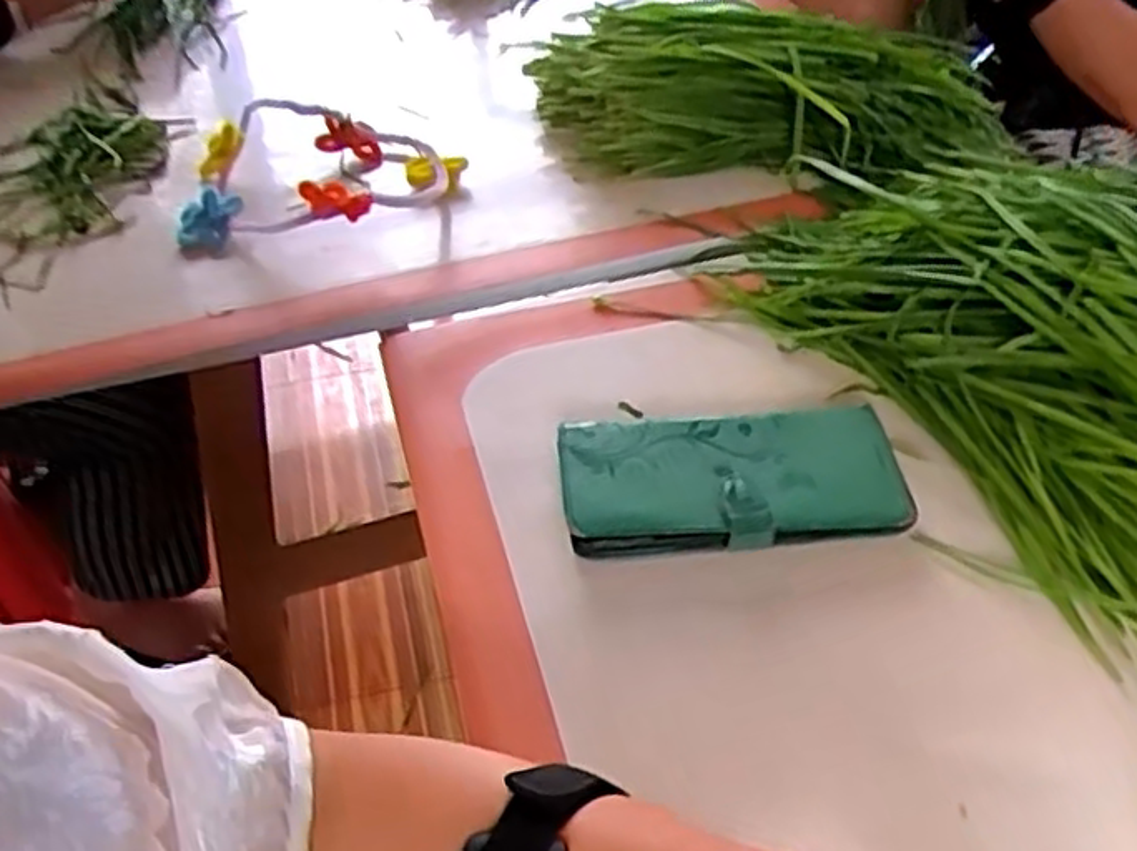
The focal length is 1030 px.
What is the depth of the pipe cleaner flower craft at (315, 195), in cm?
67.0
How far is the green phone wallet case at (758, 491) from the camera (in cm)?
49.6
